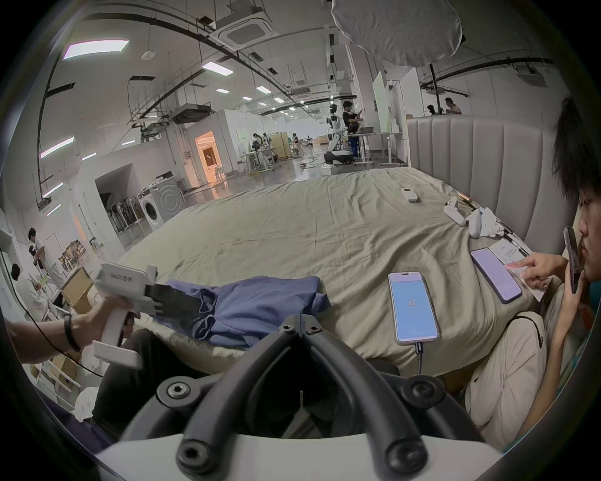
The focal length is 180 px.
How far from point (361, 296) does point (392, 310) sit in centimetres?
6.3

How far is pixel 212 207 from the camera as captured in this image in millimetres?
1095

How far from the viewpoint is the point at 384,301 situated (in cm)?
28.0

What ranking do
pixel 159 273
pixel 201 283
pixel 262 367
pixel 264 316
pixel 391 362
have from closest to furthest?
pixel 262 367 < pixel 391 362 < pixel 264 316 < pixel 201 283 < pixel 159 273

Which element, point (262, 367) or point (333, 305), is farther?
point (333, 305)

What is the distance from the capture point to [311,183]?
3.371ft

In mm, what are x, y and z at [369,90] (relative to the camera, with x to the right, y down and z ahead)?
(1964, -4299, 3635)

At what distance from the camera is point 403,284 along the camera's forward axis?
0.963ft

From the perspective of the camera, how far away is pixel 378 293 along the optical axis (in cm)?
29.9

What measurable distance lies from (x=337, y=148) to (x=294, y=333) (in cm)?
452.7

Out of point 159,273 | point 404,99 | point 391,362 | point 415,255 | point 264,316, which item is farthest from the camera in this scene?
point 404,99

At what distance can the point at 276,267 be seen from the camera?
1.407ft

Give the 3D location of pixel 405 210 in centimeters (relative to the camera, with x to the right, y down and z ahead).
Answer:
(35.3, -10.1, 52.9)

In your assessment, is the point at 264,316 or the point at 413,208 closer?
the point at 264,316

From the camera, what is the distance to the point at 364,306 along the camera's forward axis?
28.3 centimetres

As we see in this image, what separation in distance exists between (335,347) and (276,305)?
0.217 m

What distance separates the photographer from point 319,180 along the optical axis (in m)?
1.078

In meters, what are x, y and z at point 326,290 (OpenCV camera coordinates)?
(0.051, 0.097, 0.337)

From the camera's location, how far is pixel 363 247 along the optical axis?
42.6 centimetres

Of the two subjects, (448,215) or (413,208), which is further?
(413,208)

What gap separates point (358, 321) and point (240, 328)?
0.633ft

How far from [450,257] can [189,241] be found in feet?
2.987

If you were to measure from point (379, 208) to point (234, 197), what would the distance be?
3.207ft
